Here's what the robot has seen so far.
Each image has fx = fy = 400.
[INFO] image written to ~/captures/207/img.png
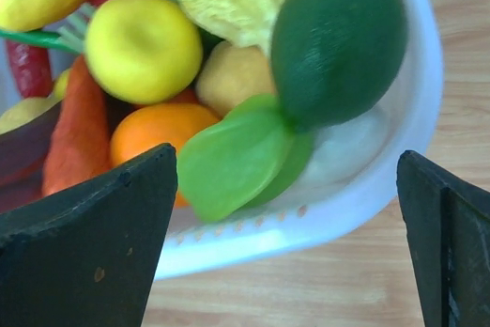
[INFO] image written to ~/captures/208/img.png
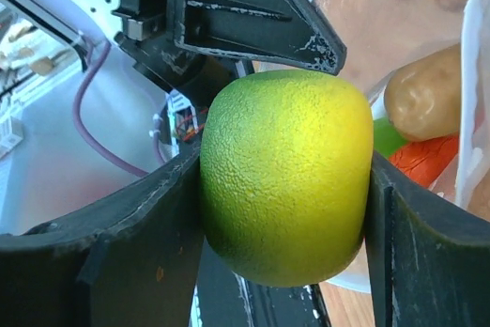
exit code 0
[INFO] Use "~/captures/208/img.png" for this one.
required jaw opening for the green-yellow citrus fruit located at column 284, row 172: 4.7 cm
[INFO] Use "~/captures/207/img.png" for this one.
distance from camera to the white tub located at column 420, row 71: 19.6 cm
